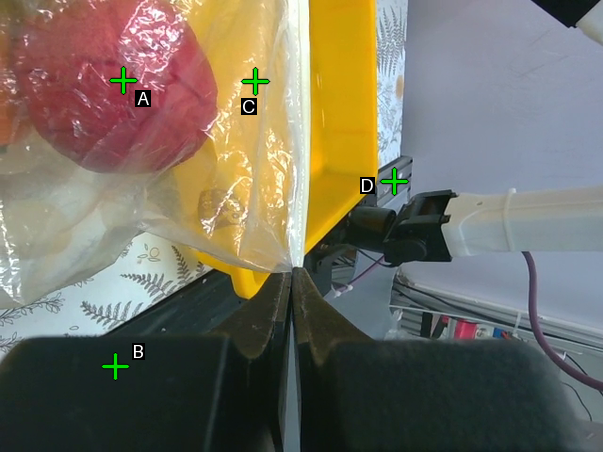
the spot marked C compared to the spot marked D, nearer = the spot marked C
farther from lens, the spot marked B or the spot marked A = the spot marked A
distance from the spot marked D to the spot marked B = 68.8 cm
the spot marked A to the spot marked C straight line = 5.3 cm
